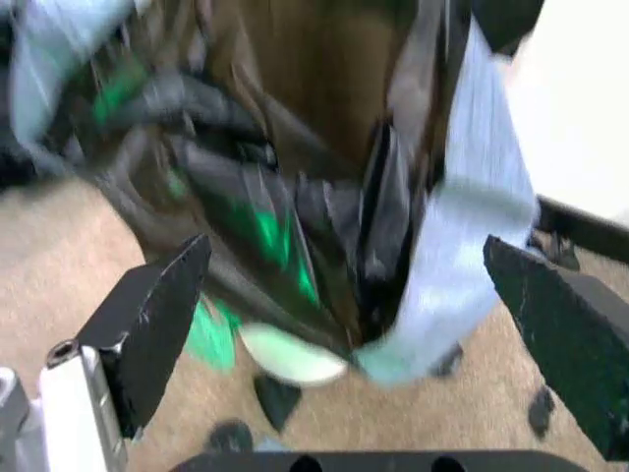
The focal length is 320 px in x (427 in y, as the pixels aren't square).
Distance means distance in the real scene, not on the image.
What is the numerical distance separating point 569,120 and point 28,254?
2.756 ft

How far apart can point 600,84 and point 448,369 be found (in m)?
0.356

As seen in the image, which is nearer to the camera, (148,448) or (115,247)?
(148,448)

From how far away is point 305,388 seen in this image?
0.413 meters

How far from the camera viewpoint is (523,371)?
441 mm

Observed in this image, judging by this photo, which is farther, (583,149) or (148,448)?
(583,149)

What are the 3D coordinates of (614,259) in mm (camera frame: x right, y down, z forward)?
(525, 28, 545)

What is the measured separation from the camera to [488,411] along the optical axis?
1.345ft

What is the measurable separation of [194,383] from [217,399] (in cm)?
3.6

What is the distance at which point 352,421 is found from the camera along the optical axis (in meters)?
0.397

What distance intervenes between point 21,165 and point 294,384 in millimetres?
547

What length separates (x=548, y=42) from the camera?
43.0 centimetres

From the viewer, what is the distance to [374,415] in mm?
403

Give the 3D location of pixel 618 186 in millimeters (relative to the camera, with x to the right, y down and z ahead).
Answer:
(473, -59, 485)

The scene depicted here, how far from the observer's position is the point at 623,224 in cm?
51.6

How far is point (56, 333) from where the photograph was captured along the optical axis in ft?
1.434

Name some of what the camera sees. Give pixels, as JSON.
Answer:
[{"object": "bag", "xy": [295, 197]}]
